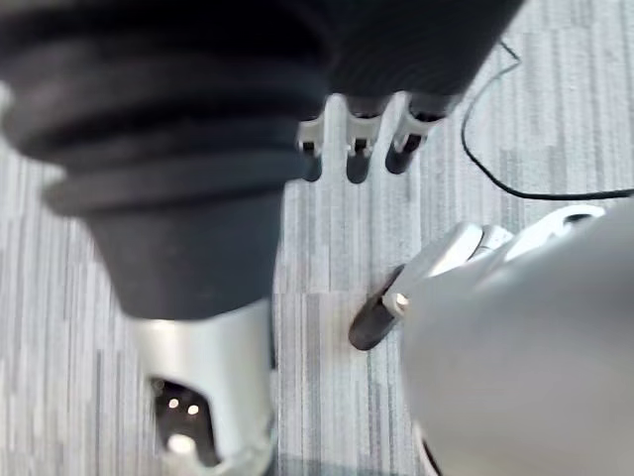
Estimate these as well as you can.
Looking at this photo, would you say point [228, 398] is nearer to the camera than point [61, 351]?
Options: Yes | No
Yes
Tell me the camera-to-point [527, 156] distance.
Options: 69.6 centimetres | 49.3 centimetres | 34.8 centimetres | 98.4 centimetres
49.3 centimetres
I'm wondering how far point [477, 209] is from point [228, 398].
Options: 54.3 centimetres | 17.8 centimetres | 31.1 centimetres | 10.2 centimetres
54.3 centimetres
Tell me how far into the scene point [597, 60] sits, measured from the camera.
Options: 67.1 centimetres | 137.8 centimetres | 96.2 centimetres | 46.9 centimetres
46.9 centimetres
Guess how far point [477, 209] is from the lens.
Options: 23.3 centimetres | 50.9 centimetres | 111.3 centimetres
50.9 centimetres
